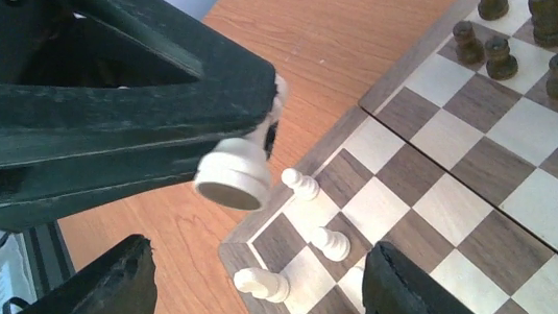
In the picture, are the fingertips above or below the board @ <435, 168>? Below
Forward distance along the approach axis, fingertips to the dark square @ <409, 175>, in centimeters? 12.5 cm
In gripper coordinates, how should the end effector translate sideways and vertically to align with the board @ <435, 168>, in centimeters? Right: 9.8 cm / down: 5.9 cm
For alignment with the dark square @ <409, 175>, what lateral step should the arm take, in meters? Right: 0.085 m
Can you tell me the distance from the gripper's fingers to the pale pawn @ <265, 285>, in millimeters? 144 mm
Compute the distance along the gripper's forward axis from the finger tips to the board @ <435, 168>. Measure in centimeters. 12.2 cm
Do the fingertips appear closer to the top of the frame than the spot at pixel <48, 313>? Yes
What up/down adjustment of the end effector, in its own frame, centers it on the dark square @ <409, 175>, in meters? Down: 0.067 m
